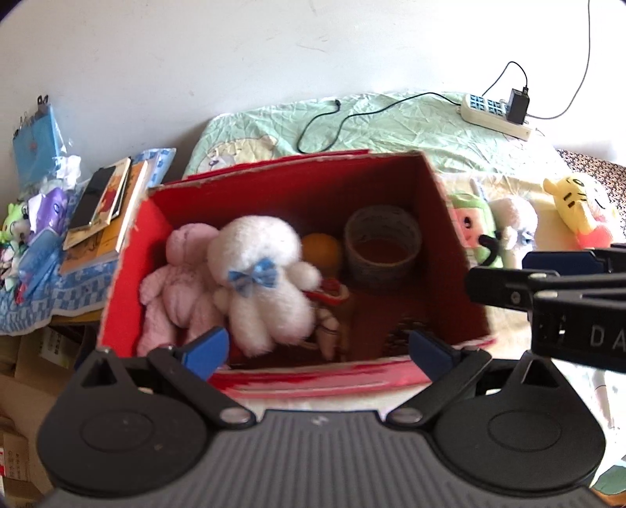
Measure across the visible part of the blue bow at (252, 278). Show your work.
Physical span ≈ 3.9 cm
Edges: (233, 286), (277, 269)
Span in pixels = √((277 − 233)² + (286 − 269)²) = 47 px
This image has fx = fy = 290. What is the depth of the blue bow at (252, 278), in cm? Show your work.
Distance = focal length × physical span / span in pixels = 290 × 3.9 / 47 = 24.1 cm
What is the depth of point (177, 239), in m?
0.25
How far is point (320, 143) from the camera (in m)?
0.49
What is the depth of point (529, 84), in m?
0.52
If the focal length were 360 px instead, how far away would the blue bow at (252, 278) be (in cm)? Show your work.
Distance = focal length × physical span / span in pixels = 360 × 3.9 / 47 = 29.9 cm
